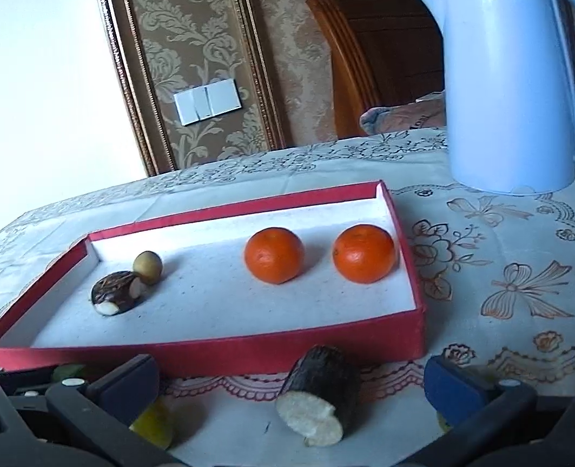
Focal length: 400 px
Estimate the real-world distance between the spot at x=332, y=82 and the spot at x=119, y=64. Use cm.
About 67.7 cm, straight-line.

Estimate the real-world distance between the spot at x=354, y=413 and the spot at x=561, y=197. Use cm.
About 30.0 cm, straight-line.

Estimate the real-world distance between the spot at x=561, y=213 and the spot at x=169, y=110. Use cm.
About 92.5 cm, straight-line.

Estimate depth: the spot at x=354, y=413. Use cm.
17.6 cm or so.

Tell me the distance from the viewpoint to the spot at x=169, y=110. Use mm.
It's about 981 mm away.

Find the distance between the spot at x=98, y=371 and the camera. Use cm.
21.7 cm.

